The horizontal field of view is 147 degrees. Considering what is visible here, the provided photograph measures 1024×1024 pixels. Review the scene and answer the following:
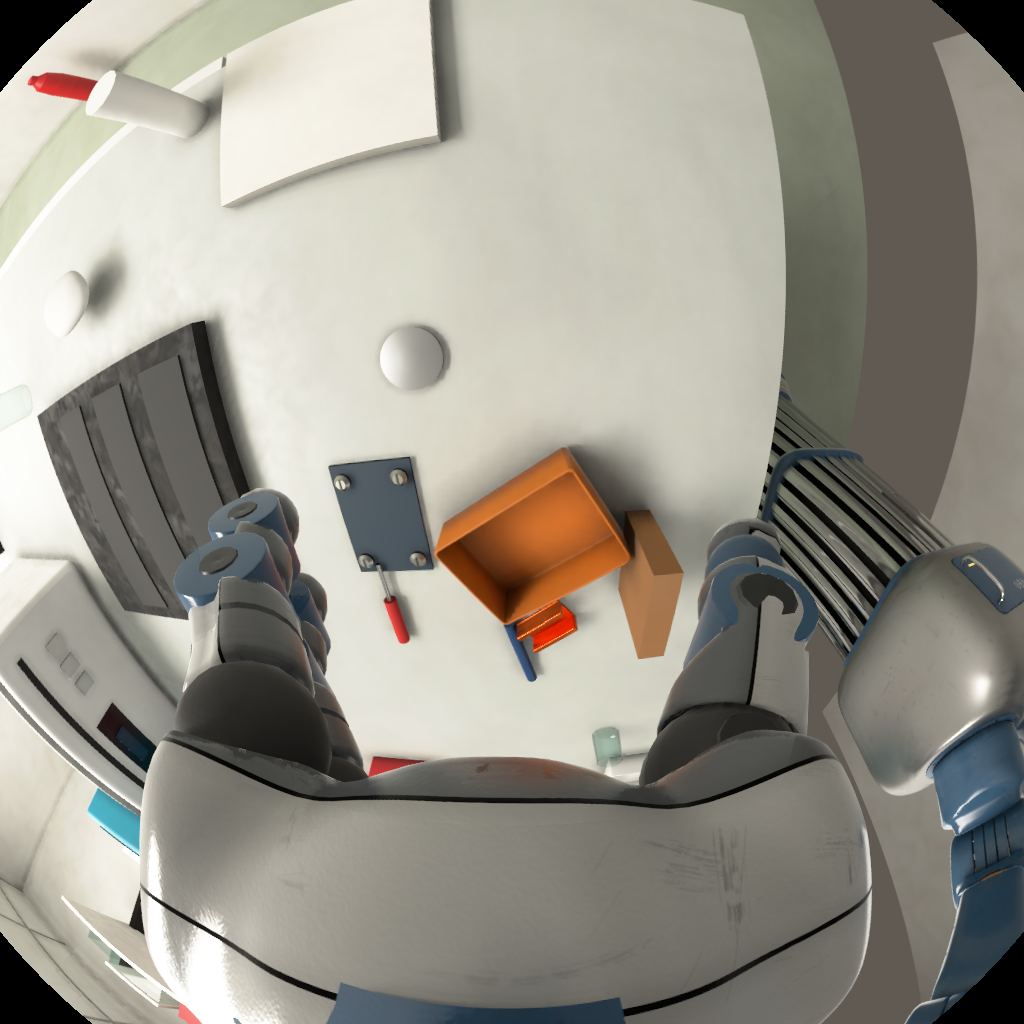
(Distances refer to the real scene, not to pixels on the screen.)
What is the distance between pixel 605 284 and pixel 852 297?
156.7 centimetres

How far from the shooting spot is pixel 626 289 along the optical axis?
1.082 feet

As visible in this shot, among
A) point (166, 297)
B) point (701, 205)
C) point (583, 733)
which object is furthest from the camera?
point (583, 733)

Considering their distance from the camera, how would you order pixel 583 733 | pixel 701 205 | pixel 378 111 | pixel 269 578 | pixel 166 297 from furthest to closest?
pixel 583 733, pixel 166 297, pixel 701 205, pixel 378 111, pixel 269 578

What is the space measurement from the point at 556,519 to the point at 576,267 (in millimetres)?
271

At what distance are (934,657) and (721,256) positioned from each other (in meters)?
0.55

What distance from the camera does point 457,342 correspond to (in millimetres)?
360

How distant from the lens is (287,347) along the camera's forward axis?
0.36 m

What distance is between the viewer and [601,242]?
308 mm

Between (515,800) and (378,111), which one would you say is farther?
(378,111)

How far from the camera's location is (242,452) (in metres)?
0.41

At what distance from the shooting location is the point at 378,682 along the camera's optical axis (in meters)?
0.62

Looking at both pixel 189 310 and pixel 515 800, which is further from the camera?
pixel 189 310

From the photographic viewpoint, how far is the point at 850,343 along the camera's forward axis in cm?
110.2

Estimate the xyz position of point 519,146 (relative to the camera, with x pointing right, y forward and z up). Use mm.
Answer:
(7, 260, 338)

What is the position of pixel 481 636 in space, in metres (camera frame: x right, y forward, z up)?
(-0.044, 0.555, -0.179)

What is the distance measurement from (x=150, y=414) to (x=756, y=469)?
0.76 meters

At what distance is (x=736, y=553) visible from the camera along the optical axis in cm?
9.2

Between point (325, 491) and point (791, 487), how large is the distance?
876mm

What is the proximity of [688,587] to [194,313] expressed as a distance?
72.9cm

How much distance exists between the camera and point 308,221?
289 mm

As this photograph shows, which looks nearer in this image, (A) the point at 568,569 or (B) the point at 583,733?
(A) the point at 568,569

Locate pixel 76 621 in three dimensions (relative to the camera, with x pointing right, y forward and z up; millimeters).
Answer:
(-1029, 507, -259)
